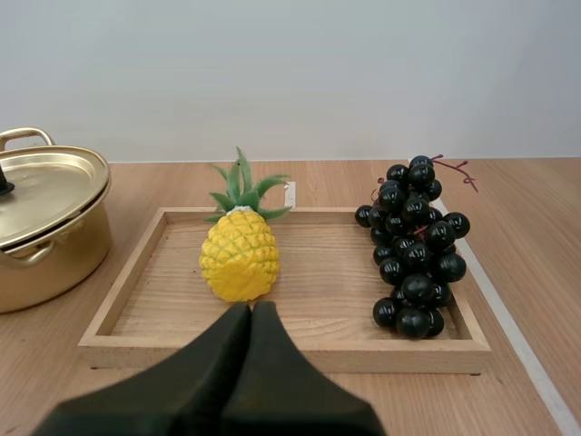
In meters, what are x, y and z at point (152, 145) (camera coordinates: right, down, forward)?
(-0.191, -0.102, 0.473)

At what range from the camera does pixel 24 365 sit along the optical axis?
24.0 cm

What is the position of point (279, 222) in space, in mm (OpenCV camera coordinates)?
(-15, 1, 348)

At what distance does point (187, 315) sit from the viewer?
0.262 meters

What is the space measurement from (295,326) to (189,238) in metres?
0.143

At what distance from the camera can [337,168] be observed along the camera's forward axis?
462 mm

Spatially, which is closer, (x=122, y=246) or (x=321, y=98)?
(x=122, y=246)

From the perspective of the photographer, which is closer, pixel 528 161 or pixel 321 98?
pixel 321 98

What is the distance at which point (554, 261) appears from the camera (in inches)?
12.29

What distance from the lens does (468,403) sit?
0.213m

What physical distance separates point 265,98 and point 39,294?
1.020 feet

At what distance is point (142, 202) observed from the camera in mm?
407

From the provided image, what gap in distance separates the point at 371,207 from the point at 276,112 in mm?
200

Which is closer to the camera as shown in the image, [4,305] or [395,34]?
[4,305]

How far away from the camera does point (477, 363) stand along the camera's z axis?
22.3cm

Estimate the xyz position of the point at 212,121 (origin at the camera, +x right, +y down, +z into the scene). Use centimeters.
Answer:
(-10.5, -12.9, 45.2)

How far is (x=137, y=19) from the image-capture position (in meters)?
0.381

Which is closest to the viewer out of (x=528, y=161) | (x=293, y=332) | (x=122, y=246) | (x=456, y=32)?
(x=293, y=332)

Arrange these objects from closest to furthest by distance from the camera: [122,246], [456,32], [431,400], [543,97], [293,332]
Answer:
[431,400] < [293,332] < [122,246] < [456,32] < [543,97]

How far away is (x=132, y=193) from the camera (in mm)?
422

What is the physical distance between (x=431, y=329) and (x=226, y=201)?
0.186 meters

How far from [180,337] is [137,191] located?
0.242 meters

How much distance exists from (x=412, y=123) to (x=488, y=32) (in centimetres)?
12.4
